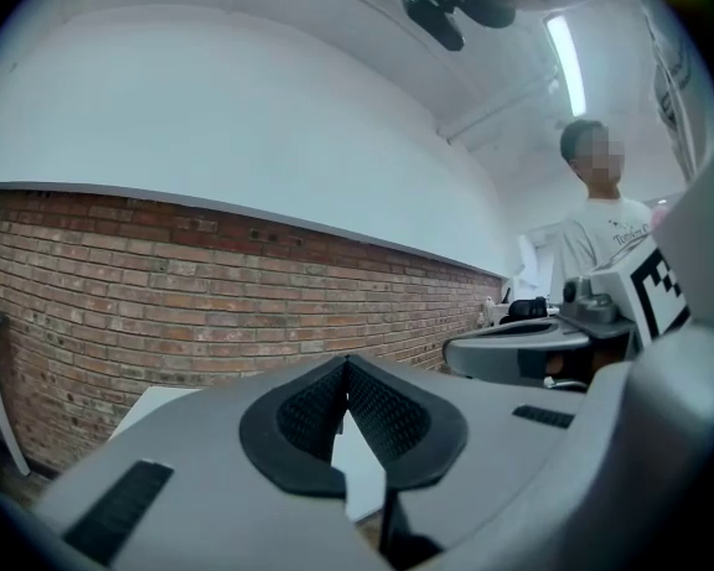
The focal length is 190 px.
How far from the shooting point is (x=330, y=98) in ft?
2.469

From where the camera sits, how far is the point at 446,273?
1480 millimetres

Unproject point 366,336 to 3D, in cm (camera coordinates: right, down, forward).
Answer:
(4.9, 26.7, 96.5)

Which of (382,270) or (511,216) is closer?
(382,270)

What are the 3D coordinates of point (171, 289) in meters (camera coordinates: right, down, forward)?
(-0.655, 0.029, 0.489)

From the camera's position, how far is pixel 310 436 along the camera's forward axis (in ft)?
0.237

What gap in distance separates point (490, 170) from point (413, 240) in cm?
272.0

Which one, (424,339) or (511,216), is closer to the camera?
(424,339)

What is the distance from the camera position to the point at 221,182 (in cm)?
47.9

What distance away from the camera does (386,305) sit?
3.468 feet

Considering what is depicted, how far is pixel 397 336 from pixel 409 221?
683 millimetres

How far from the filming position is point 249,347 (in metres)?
0.646

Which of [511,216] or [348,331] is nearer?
[348,331]

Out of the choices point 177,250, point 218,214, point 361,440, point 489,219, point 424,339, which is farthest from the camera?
point 489,219

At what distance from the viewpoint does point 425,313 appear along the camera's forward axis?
1.272 m

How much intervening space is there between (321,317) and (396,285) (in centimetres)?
50.7

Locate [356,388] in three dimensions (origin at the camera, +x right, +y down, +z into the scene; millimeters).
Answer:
(0, 56, 96)

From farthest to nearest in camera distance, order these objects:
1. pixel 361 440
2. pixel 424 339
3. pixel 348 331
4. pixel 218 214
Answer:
pixel 424 339
pixel 348 331
pixel 218 214
pixel 361 440

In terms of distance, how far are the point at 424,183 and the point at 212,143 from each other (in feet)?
4.130

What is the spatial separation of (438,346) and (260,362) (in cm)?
120.9

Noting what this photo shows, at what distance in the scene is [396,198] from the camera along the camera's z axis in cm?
97.0

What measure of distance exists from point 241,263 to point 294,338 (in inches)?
14.90

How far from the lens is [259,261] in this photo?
686mm
